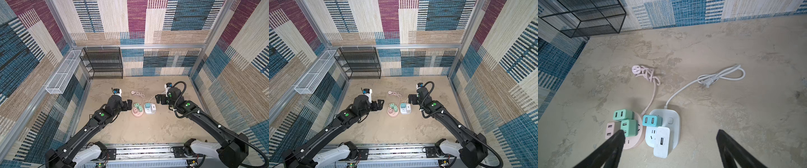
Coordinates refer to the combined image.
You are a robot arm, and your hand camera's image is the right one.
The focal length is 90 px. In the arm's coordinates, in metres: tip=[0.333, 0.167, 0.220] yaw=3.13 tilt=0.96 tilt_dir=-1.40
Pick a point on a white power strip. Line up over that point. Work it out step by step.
White power strip: pixel (673, 116)
Where the gripper would land: (687, 135)
Gap right in the image ≈ -0.034 m
Gap up in the image ≈ 0.046 m
Image right, in the arm's axes = (cos(yaw), sin(yaw)) = (cos(3.13), sin(3.13)) = (-1.000, 0.012)
Image up, in the arm's axes = (-sin(yaw), cos(yaw)) = (-0.012, -1.000)
Move = gap right · image right + gap up · image up = -0.034 · (-1.000, 0.012) + 0.046 · (-0.012, -1.000) = (0.033, -0.046) m
Goal = tip + move = (0.333, 0.167) + (0.033, -0.046) = (0.366, 0.121) m
Distance to move = √(0.033² + (-0.046)²) = 0.057 m
Lined up to begin with (within 0.02 m)? 0.057 ≥ 0.02, so no
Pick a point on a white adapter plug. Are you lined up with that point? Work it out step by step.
White adapter plug: pixel (661, 141)
Where the gripper would land: (687, 135)
Gap right in the image ≈ -0.050 m
Gap up in the image ≈ -0.011 m
Image right, in the arm's axes = (cos(yaw), sin(yaw)) = (cos(3.13), sin(3.13)) = (-1.000, 0.012)
Image up, in the arm's axes = (-sin(yaw), cos(yaw)) = (-0.012, -1.000)
Move = gap right · image right + gap up · image up = -0.050 · (-1.000, 0.012) + (-0.011) · (-0.012, -1.000) = (0.050, 0.010) m
Goal = tip + move = (0.333, 0.167) + (0.050, 0.010) = (0.383, 0.177) m
Distance to move = √(0.050² + 0.010²) = 0.051 m
Lined up (within 0.02 m)? 0.051 ≥ 0.02, so no
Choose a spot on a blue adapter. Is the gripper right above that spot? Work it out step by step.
Blue adapter: pixel (651, 120)
Where the gripper would land: (687, 135)
Gap right in the image ≈ -0.080 m
Gap up in the image ≈ 0.032 m
Image right, in the arm's axes = (cos(yaw), sin(yaw)) = (cos(3.13), sin(3.13)) = (-1.000, 0.012)
Image up, in the arm's axes = (-sin(yaw), cos(yaw)) = (-0.012, -1.000)
Move = gap right · image right + gap up · image up = -0.080 · (-1.000, 0.012) + 0.032 · (-0.012, -1.000) = (0.080, -0.033) m
Goal = tip + move = (0.333, 0.167) + (0.080, -0.033) = (0.413, 0.134) m
Distance to move = √(0.080² + (-0.033)²) = 0.087 m
Lined up (within 0.02 m)? 0.087 ≥ 0.02, so no
